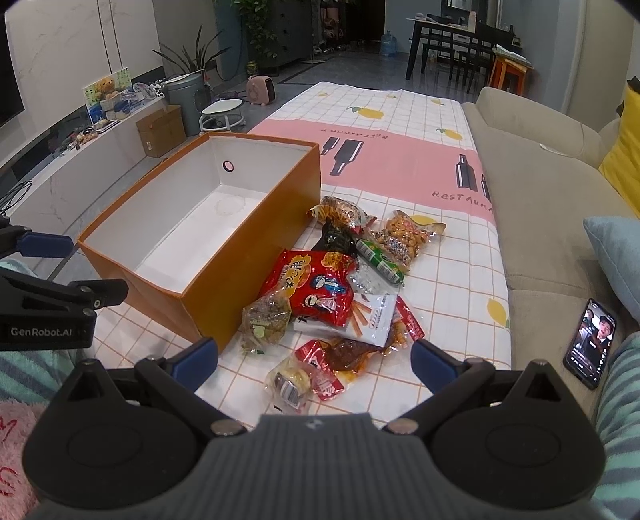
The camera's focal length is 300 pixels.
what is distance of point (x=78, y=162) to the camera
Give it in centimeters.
109.7 centimeters
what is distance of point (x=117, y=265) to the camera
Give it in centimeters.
25.8 centimeters
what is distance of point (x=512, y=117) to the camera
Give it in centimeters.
78.2 centimeters
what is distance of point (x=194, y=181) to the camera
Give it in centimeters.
46.5 centimeters
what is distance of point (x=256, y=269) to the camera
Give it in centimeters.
33.2 centimeters
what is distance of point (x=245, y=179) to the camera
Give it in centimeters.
49.9 centimeters
